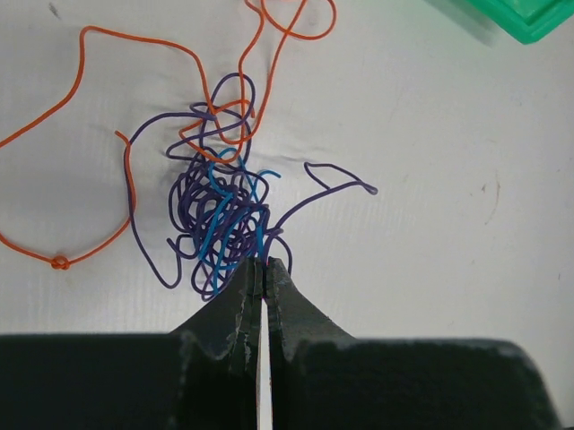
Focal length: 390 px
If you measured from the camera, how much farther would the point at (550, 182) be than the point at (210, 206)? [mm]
roughly 121 millimeters

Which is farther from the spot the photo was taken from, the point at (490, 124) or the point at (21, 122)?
the point at (490, 124)

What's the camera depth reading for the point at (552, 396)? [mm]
roughly 400 millimeters

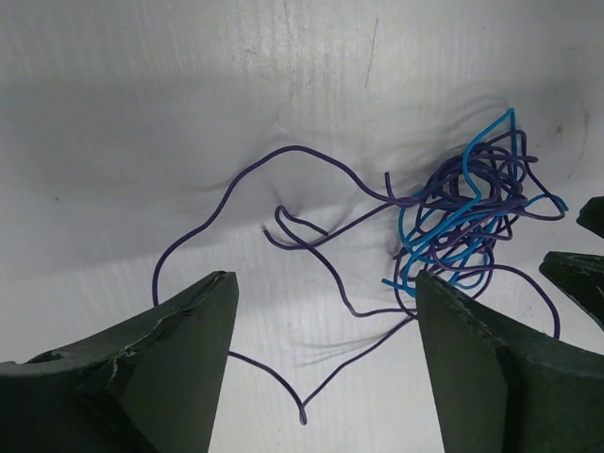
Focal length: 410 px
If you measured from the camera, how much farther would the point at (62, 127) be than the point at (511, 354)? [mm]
roughly 68 millimeters

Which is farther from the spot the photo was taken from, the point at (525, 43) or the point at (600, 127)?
the point at (600, 127)

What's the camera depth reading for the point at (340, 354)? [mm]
roughly 218 millimeters

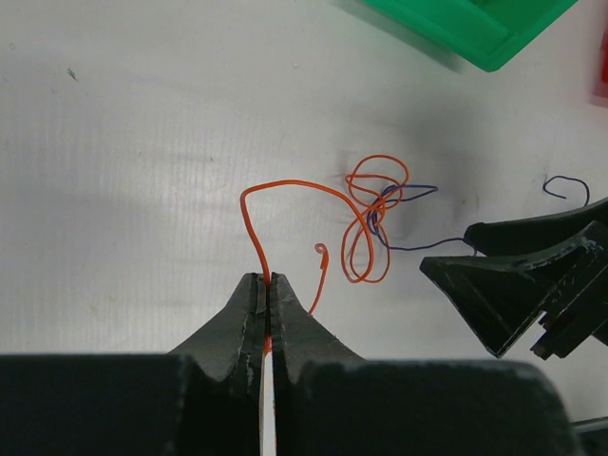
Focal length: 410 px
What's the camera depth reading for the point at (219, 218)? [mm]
roughly 268 millimeters

